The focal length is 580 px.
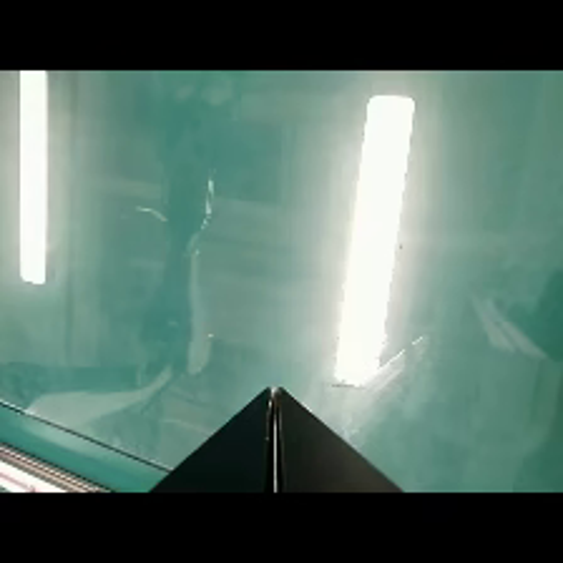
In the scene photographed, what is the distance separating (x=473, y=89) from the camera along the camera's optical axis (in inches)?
9.74

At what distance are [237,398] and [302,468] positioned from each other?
22.8cm

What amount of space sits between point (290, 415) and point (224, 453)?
0.088 ft

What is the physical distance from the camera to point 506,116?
24.3 centimetres

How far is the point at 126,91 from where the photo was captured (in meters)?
0.340

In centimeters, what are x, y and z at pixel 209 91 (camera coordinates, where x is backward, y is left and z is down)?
(-31.2, 1.9, -12.0)

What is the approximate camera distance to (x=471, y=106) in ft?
0.817

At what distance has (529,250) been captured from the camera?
0.817 feet

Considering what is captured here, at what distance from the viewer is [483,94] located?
0.806ft

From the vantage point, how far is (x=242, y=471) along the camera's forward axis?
0.115m

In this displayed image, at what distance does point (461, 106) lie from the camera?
25.1cm

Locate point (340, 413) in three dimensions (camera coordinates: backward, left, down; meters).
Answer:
(-0.310, -0.052, 0.054)

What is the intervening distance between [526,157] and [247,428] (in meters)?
0.184

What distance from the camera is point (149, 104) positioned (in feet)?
1.095

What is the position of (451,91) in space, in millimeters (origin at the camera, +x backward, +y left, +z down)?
(-252, -90, -96)
